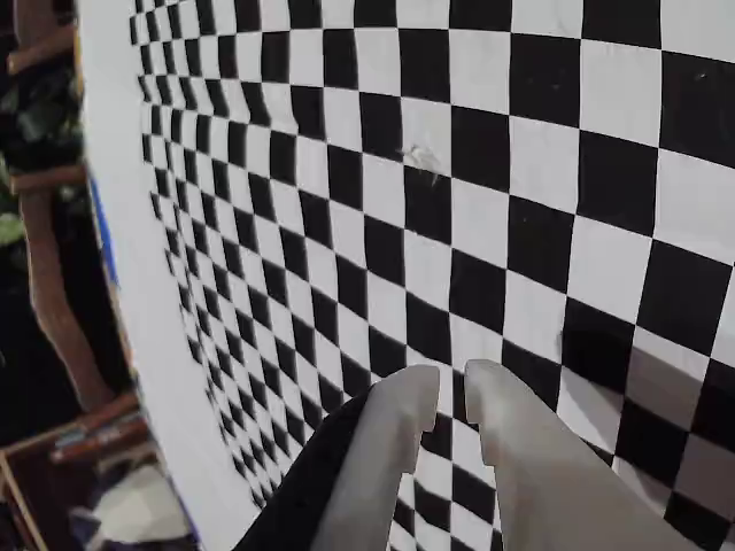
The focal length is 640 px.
(1) how far away is pixel (394, 76) from the camera in this shot
Roughly is fine.
Solution: 17 cm
(2) how far away is pixel (253, 277) from the camera in this shot
Roughly is fine.
Solution: 29 cm
(3) how far away is pixel (91, 270) from the camera in this shot
Roughly is fine.
Solution: 93 cm
(4) how far away is pixel (502, 85) from the camera in this shot
Roughly is fine.
Solution: 14 cm
(5) how far away is pixel (699, 164) from the camera in this shot
Roughly is fine.
Solution: 11 cm
(6) how far away is pixel (348, 115) from the camera in this shot
Roughly is fine.
Solution: 20 cm
